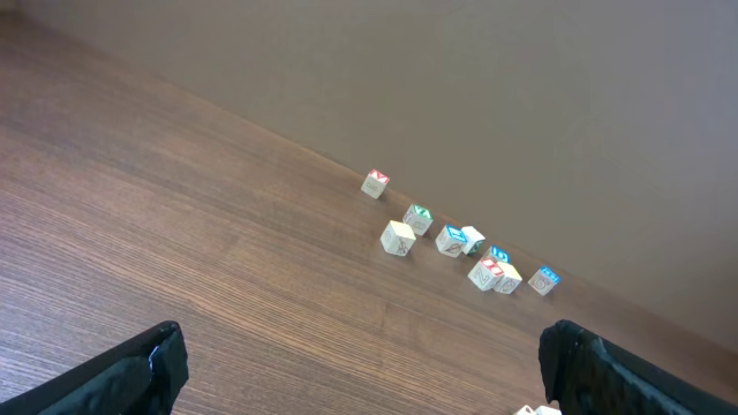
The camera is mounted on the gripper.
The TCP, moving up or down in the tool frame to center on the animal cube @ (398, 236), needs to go 6.3 inches down.
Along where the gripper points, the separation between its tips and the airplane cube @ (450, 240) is 15.0 inches.
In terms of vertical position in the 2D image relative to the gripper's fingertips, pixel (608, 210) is further up.
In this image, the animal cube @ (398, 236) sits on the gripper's right.
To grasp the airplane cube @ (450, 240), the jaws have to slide right.
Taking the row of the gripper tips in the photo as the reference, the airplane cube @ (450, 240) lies above it.
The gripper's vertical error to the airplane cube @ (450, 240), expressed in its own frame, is 7.8 inches down.
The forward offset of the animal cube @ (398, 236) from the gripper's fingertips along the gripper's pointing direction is 12.8 inches.
